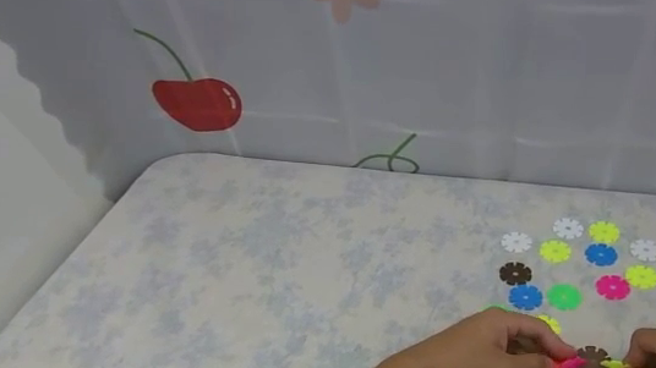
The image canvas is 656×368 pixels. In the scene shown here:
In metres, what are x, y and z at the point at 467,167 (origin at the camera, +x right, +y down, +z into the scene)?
(0.162, -0.023, 0.674)

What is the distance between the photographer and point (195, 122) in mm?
758

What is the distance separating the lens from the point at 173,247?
2.173 feet

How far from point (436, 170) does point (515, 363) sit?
12.73 inches

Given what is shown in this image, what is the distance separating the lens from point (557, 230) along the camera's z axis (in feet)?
1.94

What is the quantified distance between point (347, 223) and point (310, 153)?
13.2 centimetres

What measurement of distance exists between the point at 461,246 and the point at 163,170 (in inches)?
15.49

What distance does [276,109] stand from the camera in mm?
715

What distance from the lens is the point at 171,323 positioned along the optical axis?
22.87 inches

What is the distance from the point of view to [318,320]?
554 mm

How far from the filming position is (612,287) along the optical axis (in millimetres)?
517

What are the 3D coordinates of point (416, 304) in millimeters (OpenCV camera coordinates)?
(83, 128, 547)

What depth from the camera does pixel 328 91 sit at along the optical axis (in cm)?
66.6

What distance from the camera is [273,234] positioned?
65.9cm

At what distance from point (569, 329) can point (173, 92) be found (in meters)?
0.52

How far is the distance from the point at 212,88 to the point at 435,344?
1.418 ft

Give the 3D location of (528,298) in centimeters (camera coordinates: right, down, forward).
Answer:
(19.0, 12.1, 53.0)
